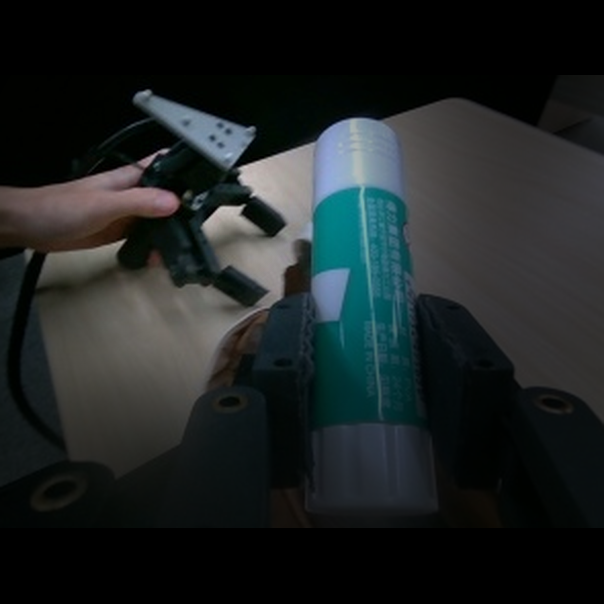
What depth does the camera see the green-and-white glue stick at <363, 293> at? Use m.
0.106
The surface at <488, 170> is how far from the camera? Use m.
0.496
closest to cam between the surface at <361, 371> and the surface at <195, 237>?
surface at <361, 371>
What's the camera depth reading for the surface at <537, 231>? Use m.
0.410
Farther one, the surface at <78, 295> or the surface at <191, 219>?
surface at <78, 295>
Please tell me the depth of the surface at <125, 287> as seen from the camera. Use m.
0.409
